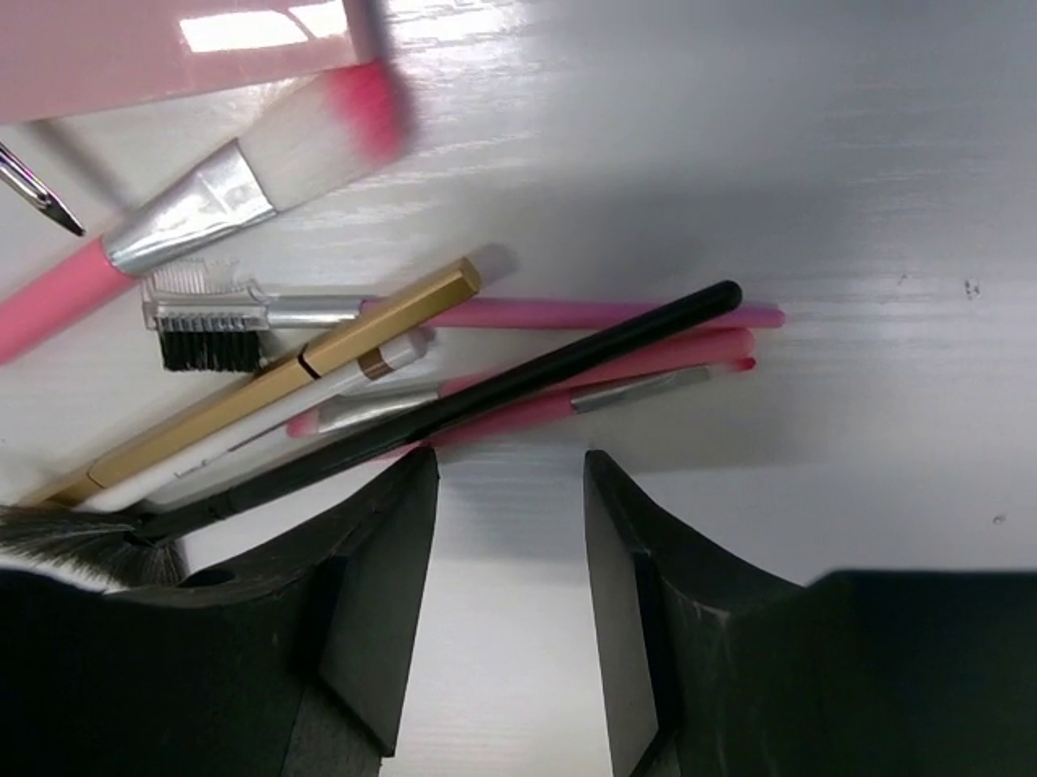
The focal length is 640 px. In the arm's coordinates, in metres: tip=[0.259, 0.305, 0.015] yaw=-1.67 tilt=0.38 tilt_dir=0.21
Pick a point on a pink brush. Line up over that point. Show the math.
Pink brush: pixel (336, 128)
Where the gripper would land: (509, 458)
Gap right in the image: about -0.030 m
Gap up in the image: about 0.074 m
Image right, in the arm's axes = (cos(yaw), sin(yaw)) = (cos(-1.67), sin(-1.67)) = (-0.099, -0.995)
Image up, in the arm's axes = (-sin(yaw), cos(yaw)) = (0.995, -0.099)
Move = gap right * image right + gap up * image up = -0.030 * (-0.099, -0.995) + 0.074 * (0.995, -0.099) = (0.077, 0.023) m
Target = tip + move = (0.259, 0.305) + (0.077, 0.023) = (0.336, 0.328) m
Length of the move = sqrt(0.077^2 + 0.023^2) = 0.080 m
Already lined up (within 0.02 m)? 0.080 >= 0.02, so no
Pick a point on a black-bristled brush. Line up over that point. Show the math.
Black-bristled brush: pixel (52, 541)
Where the gripper would land: (509, 458)
Gap right in the image: about -0.119 m
Gap up in the image: about -0.026 m
Image right, in the arm's axes = (cos(yaw), sin(yaw)) = (cos(-1.67), sin(-1.67)) = (-0.099, -0.995)
Image up, in the arm's axes = (-sin(yaw), cos(yaw)) = (0.995, -0.099)
Move = gap right * image right + gap up * image up = -0.119 * (-0.099, -0.995) + (-0.026) * (0.995, -0.099) = (-0.014, 0.121) m
Target = tip + move = (0.259, 0.305) + (-0.014, 0.121) = (0.245, 0.426) m
Length of the move = sqrt((-0.014)^2 + 0.121^2) = 0.122 m
Already lined up (within 0.02 m)? 0.122 >= 0.02, so no
